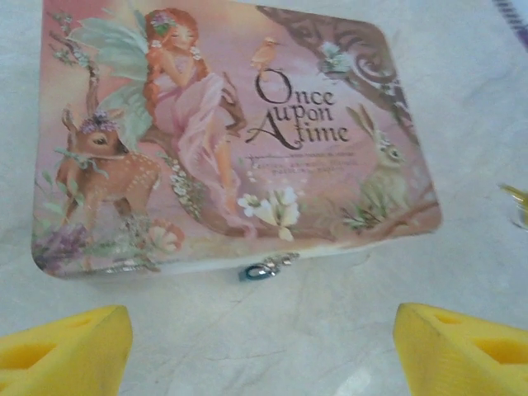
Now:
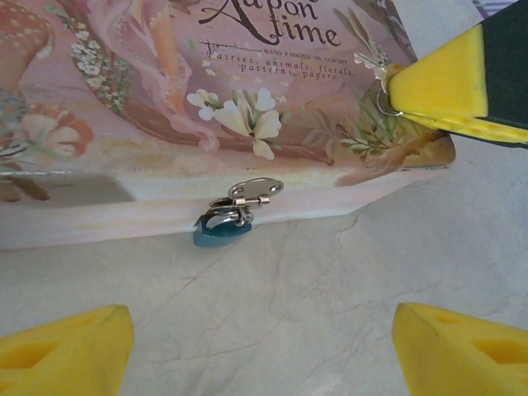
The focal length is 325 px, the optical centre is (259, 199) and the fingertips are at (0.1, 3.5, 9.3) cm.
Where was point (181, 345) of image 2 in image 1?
[229, 349]
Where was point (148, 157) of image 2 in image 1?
[215, 247]
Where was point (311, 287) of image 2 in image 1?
[327, 310]
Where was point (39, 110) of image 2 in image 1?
[156, 224]
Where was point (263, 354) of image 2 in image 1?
[287, 359]
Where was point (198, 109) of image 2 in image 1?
[244, 209]
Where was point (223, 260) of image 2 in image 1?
[261, 288]
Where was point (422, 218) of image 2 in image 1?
[430, 252]
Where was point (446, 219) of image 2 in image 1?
[454, 253]
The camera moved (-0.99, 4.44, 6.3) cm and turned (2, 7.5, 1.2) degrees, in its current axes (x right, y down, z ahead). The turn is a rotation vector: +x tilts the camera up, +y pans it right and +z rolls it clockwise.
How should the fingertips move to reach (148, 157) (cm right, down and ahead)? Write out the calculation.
In image 1: (215, 247)
Lens distortion: small
With the camera's turn undone = (215, 247) rotated by (-2, -7.5, -1.2) degrees = (171, 262)
Shift in y = 262 - 157 = 105 px
Pixels from centre = 262 - 199 = 63 px
Depth = (focal length * move down - pixels from centre * move ahead) / shift = (325 * 4.44 - 63 * 6.3) / 105 = (1443 - 396.9) / 105 = 1046.1 / 105 = 10.0 cm
Right of the camera = (x - centre x) * depth / focal length = (148 - 259) * 10.0 / 325 = -3.4 cm
Down from the camera = (y - centre y) * depth / focal length = (157 - 199) * 10.0 / 325 = -1.3 cm
From the fingertips = (right, down, depth) - fingertips = (-3.4, -1.3, 10.0) - (0.1, 3.5, 9.3) = (-3.5, -4.8, 0.7) cm
Between the fingers? no
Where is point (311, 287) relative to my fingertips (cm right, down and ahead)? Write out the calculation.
In image 1: (327, 310)
Lens distortion: small
With the camera's turn undone = (327, 310) rotated by (-2, -7.5, -1.2) degrees = (286, 320)
Shift in y = 320 - 287 = 33 px
Pixels from centre = 320 - 199 = 121 px
Depth = (focal length * move down - pixels from centre * move ahead) / shift = (325 * 4.44 - 121 * 6.3) / 33 = (1443 - 762.3) / 33 = 680.7 / 33 = 20.6 cm
Right of the camera = (x - centre x) * depth / focal length = (311 - 259) * 20.6 / 325 = 3.3 cm
Down from the camera = (y - centre y) * depth / focal length = (287 - 199) * 20.6 / 325 = 5.6 cm
From the fingertips = (right, down, depth) - fingertips = (3.3, 5.6, 20.6) - (0.1, 3.5, 9.3) = (3.2, 2.1, 11.3) cm
Between the fingers? no
